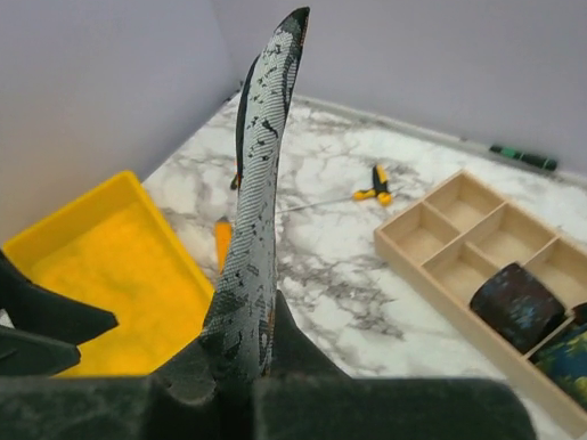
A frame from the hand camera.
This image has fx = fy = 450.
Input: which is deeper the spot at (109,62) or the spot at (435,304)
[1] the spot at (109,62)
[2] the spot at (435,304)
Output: [1] the spot at (109,62)
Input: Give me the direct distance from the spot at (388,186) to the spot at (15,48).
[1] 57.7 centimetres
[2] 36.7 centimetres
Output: [1] 57.7 centimetres
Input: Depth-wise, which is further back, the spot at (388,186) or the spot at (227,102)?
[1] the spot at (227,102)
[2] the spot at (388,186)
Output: [1] the spot at (227,102)
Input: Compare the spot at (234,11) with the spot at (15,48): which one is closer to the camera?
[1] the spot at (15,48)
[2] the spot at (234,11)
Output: [1] the spot at (15,48)
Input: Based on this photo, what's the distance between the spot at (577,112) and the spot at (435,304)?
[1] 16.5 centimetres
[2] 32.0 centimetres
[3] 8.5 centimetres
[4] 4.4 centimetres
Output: [2] 32.0 centimetres
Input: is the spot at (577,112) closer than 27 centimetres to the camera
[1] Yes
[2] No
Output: [2] No
